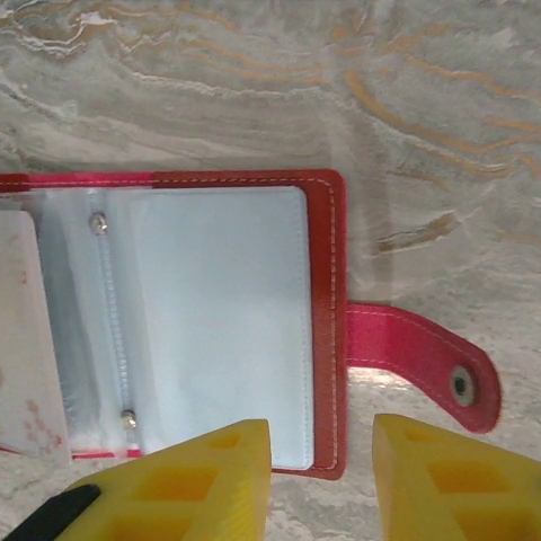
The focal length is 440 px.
The small metal stud at column 462, row 380: left or right of the hand?
right

How far forward of the tool tip is the small metal stud at column 462, row 380, along the tool axis?
0.030 m

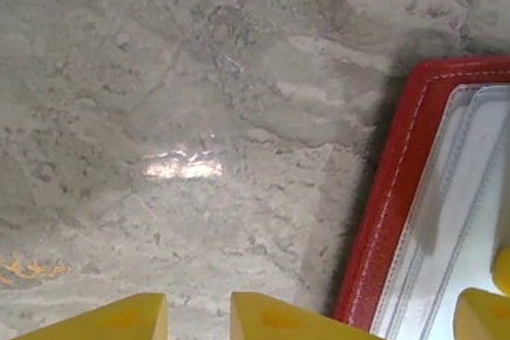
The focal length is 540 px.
The red card holder at column 429, row 87: left or right of the hand?
right

How far forward of the tool tip is the red card holder at column 429, row 87, along the tool axis?
0.043 m

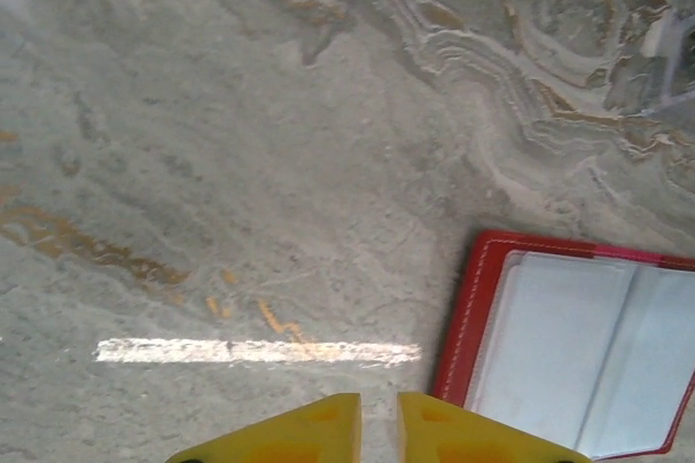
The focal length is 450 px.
The red card holder at column 493, row 246: left or right of the hand?
right

How far forward of the tool tip is the red card holder at column 493, row 246, along the tool axis?
0.068 m

